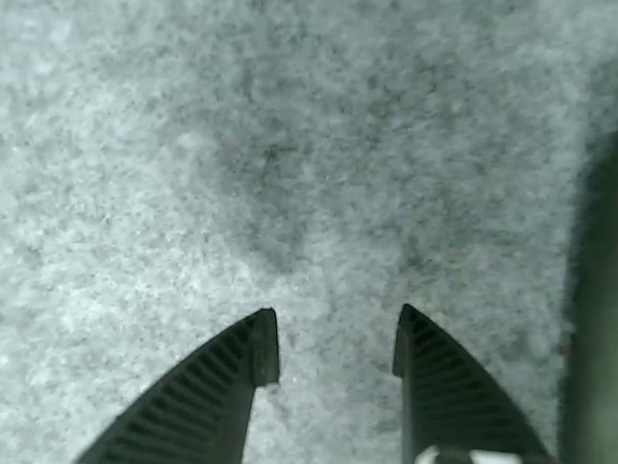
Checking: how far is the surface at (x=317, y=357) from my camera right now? Estimated at 0.14m.
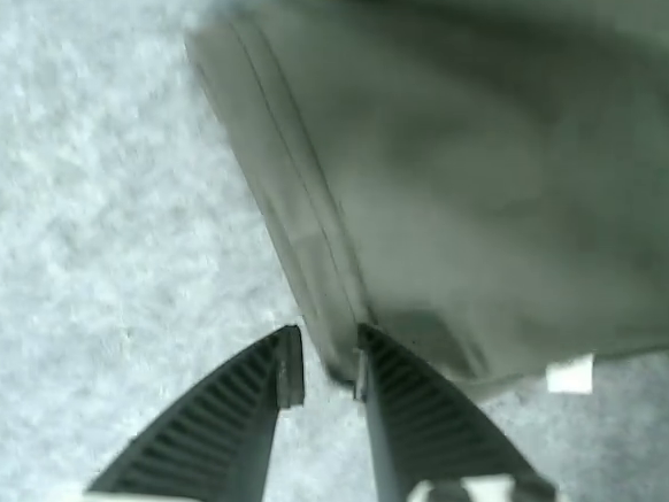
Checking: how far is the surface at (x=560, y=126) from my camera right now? Estimated at 0.17m.
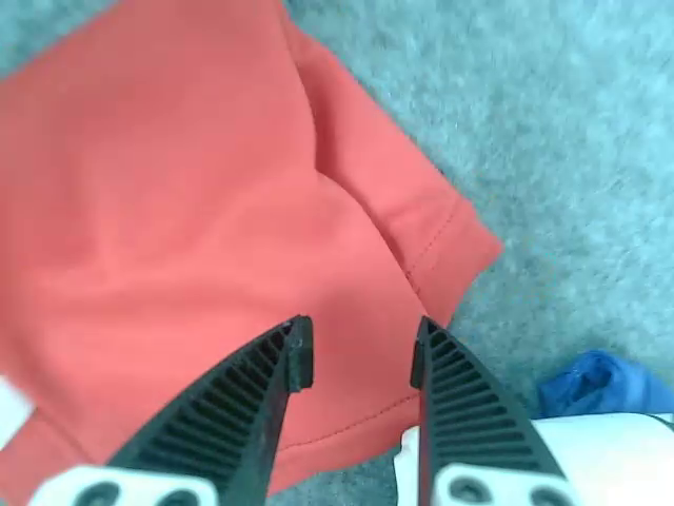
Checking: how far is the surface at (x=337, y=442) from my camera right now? Estimated at 0.19m.
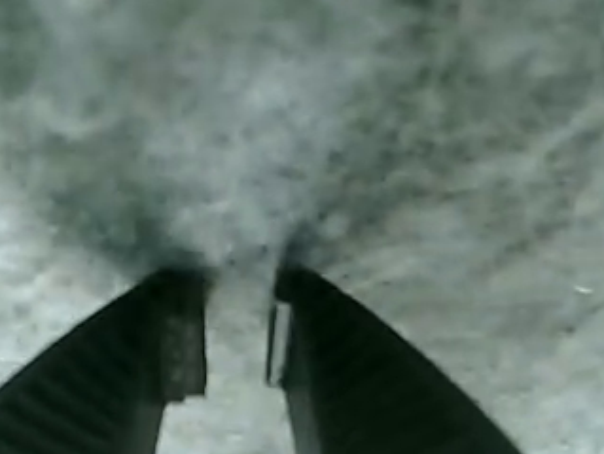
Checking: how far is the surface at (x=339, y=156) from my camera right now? Estimated at 0.11m.
